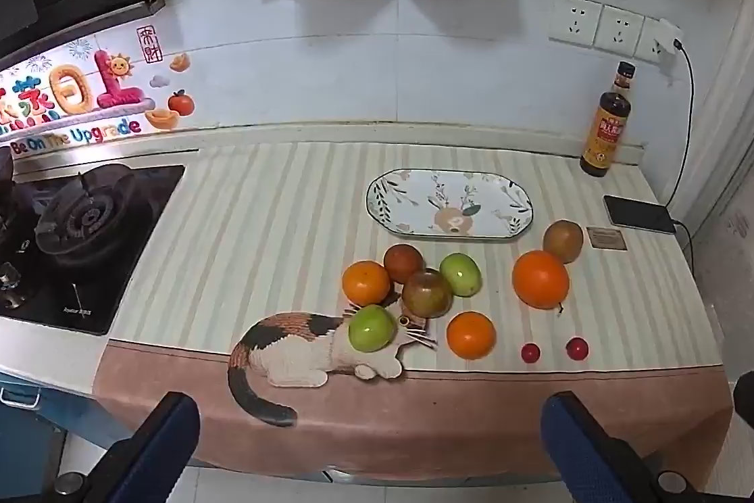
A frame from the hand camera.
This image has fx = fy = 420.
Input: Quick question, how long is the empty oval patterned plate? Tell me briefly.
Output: around 0.286 meters
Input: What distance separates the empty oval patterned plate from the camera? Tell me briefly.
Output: Maybe 0.689 meters.
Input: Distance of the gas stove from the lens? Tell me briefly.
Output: Maybe 0.638 meters.
